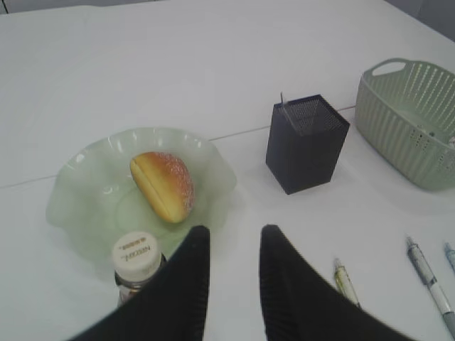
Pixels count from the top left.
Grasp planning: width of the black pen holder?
about 9.5 cm

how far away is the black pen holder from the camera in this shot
about 41.7 cm

